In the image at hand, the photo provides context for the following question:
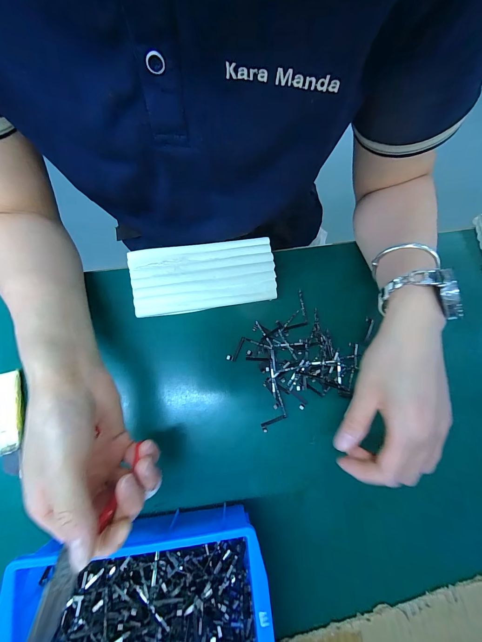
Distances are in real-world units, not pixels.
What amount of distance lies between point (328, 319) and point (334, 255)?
86 millimetres

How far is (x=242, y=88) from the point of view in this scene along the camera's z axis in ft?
0.60

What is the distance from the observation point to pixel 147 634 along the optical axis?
227mm

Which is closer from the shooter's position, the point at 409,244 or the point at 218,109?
the point at 218,109

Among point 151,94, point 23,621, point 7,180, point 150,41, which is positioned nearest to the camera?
point 150,41

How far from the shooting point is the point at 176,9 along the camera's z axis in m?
0.15

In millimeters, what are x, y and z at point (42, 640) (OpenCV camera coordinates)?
(-110, 178, 150)

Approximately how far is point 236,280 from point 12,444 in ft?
0.95

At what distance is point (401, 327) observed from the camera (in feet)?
0.73

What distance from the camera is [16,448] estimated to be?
0.28 m

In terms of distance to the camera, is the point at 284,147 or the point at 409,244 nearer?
the point at 284,147

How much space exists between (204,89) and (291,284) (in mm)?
206

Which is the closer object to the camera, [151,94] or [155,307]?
[151,94]

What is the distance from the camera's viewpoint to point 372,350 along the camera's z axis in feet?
0.76

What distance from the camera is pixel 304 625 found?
0.26 metres

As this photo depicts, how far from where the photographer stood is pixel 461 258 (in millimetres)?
363

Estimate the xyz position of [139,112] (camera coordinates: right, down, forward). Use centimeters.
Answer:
(-7.5, -15.4, 20.0)

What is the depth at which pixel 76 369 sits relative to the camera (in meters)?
0.21

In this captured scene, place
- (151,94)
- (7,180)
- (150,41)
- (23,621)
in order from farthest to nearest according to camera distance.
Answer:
(7,180) → (23,621) → (151,94) → (150,41)

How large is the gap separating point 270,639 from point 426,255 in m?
0.35

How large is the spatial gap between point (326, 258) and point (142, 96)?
24.6 centimetres

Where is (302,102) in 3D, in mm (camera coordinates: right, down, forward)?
(42, -150, 186)

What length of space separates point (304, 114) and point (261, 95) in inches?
1.28
